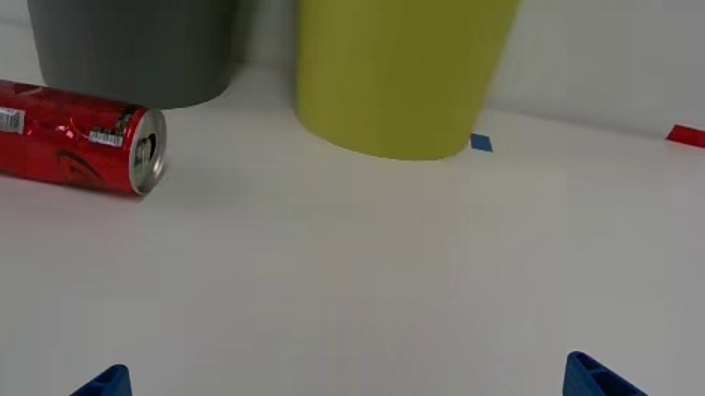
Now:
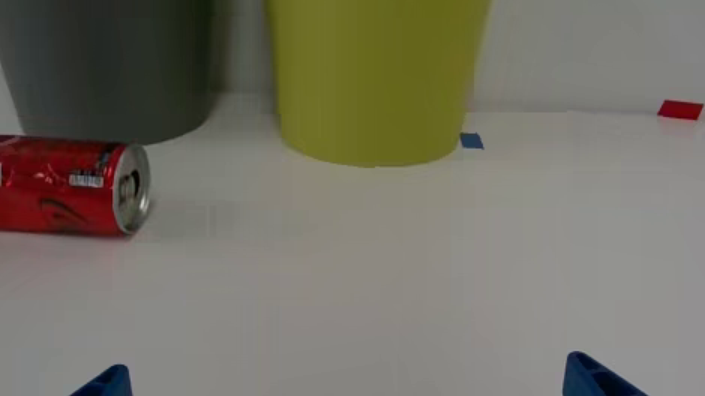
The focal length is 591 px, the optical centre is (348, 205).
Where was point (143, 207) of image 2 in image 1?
[156, 169]
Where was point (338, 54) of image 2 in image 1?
[362, 43]
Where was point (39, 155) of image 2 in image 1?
[62, 108]
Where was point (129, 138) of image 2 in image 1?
[149, 102]
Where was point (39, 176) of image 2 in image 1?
[60, 129]
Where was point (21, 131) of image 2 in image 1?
[43, 78]
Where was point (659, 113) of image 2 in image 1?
[667, 137]
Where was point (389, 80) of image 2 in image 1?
[409, 73]
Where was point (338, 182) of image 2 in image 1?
[347, 167]
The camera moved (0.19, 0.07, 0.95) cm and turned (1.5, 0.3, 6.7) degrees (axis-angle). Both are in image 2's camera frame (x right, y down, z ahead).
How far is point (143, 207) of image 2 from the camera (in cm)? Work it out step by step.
Match in image 1: (156, 169)
Lens distortion: small
Without the rotation = (156, 169) rotated by (-1.5, -0.3, -6.7) degrees = (151, 207)
Shift in x = 151 - 143 = 8 px, too small to triangulate
Estimated depth ≈ 36.5 cm
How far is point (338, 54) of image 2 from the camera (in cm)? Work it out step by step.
Match in image 1: (362, 43)
Lens distortion: small
Without the rotation = (362, 43) rotated by (-1.5, -0.3, -6.7) degrees = (341, 59)
Shift in y = 59 - 54 = 5 px, too small to triangulate
Estimated depth ≈ 41.7 cm
